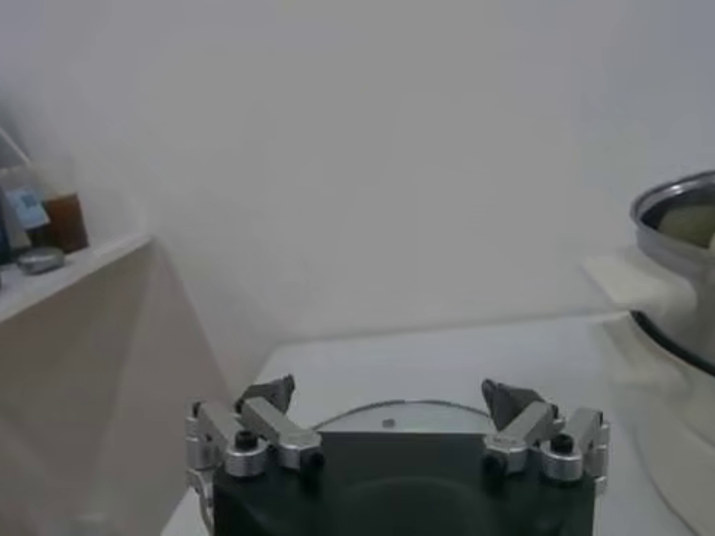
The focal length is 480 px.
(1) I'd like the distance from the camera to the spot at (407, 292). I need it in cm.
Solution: 70.2 cm
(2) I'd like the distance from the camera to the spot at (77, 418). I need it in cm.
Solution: 91.3 cm
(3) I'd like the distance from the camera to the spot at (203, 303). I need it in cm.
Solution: 77.7 cm
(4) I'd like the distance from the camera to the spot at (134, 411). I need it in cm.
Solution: 88.1 cm
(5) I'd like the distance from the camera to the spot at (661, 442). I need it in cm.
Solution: 33.8 cm
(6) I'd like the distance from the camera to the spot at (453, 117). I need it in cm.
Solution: 61.6 cm
